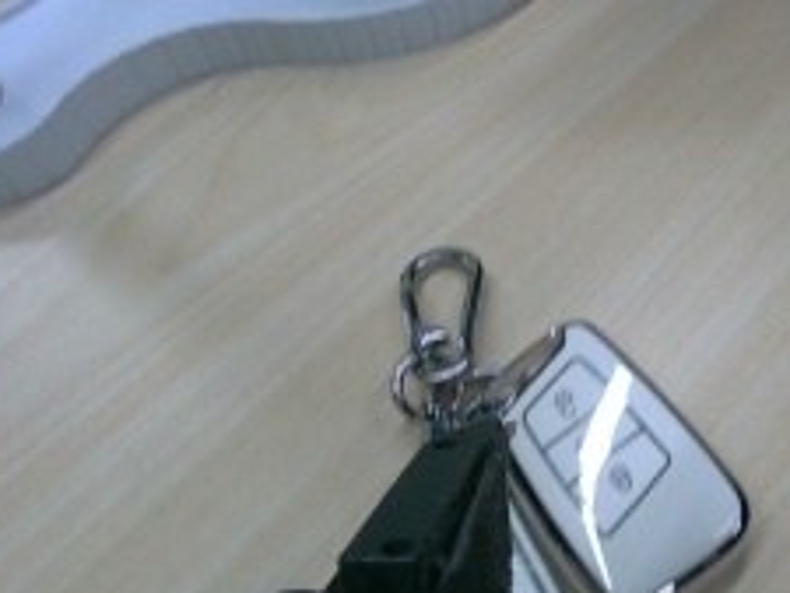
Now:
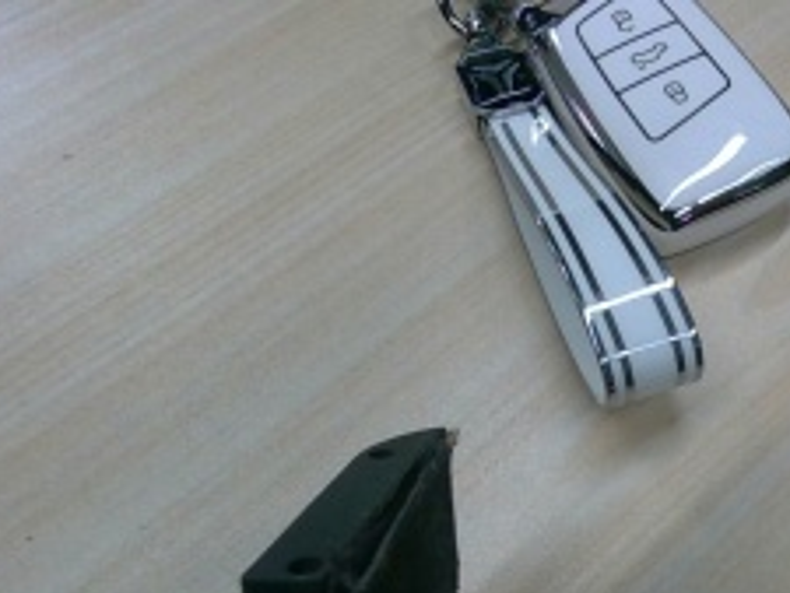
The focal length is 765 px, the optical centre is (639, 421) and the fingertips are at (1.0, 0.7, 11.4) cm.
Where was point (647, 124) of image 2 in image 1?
[597, 519]
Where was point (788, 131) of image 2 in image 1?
[729, 500]
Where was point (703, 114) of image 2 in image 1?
[648, 499]
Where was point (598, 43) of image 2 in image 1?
[545, 432]
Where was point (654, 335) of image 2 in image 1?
out of view
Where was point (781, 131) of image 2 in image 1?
[722, 501]
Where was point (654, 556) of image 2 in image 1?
out of view
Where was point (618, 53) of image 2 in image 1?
[564, 442]
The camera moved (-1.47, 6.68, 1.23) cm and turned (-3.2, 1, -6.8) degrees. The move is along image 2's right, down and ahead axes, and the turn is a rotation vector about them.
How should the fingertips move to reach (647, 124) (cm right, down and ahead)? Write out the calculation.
Same point in image 1: (597, 519)
Lens distortion: small
Corrected for the turn = (597, 519) rotated by (3.2, -1, 6.8) degrees = (575, 470)
Disparity in y = 470 - 124 = 346 px
Pixels from centre = 470 - 421 = 49 px
Depth = (focal length × move down - pixels from centre × move ahead) / disparity = (765 × 6.68 - 49 × 1.23) / 346 = (5110.2 - 60.27) / 346 = 5049.93 / 346 = 14.6 cm
Right of the camera = (x - centre x) × depth / focal length = (647 - 639) × 14.6 / 765 = 0.2 cm
Down from the camera = (y - centre y) × depth / focal length = (124 - 421) × 14.6 / 765 = -5.7 cm
From the fingertips = (right, down, depth) - fingertips = (0.2, -5.7, 14.6) - (1.0, 0.7, 11.4) = (-0.8, -6.4, 3.2) cm
Would the fingertips close on that exact spot? no
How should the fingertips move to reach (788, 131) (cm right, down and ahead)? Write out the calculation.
Same point in image 1: (729, 500)
Lens distortion: small
Corrected for the turn = (729, 500) rotated by (3.2, -1, 6.8) degrees = (708, 466)
Disparity in y = 466 - 131 = 335 px
Pixels from centre = 466 - 421 = 45 px
Depth = (focal length × move down - pixels from centre × move ahead) / disparity = (765 × 6.68 - 45 × 1.23) / 335 = (5110.2 - 55.35) / 335 = 5054.85 / 335 = 15.1 cm
Right of the camera = (x - centre x) × depth / focal length = (788 - 639) × 15.1 / 765 = 2.9 cm
Down from the camera = (y - centre y) × depth / focal length = (131 - 421) × 15.1 / 765 = -5.7 cm
From the fingertips = (right, down, depth) - fingertips = (2.9, -5.7, 15.1) - (1.0, 0.7, 11.4) = (1.9, -6.4, 3.7) cm
Would the fingertips close on that exact spot? no
